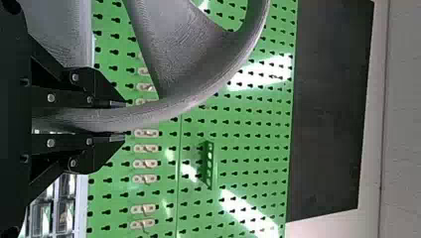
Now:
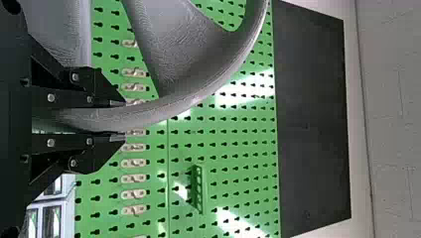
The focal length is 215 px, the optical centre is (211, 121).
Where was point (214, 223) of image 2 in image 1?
[222, 199]
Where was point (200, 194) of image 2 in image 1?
[210, 170]
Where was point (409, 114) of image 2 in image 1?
out of view
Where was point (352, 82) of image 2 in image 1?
[376, 70]
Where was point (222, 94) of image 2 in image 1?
[240, 72]
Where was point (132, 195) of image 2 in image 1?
[144, 165]
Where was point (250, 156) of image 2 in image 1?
[262, 136]
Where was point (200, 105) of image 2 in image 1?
hidden
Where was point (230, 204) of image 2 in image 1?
[239, 183]
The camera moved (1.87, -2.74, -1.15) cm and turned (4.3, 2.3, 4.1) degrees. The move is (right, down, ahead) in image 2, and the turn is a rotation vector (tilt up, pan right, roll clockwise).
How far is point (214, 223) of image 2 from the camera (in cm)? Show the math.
Same point in image 1: (222, 199)
Lens distortion: small
With the camera's turn undone = (222, 199) rotated by (-4.3, -2.3, -4.1) degrees = (220, 217)
Disparity in x = 220 - 214 = 6 px, too small to triangulate
Estimated depth: about 80.4 cm
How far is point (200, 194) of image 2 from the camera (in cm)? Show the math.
Same point in image 1: (210, 170)
Lens distortion: small
With the camera's turn undone = (210, 170) rotated by (-4.3, -2.3, -4.1) degrees = (205, 188)
Disparity in y = 188 - 194 = -6 px, too small to triangulate
Estimated depth: about 72.6 cm
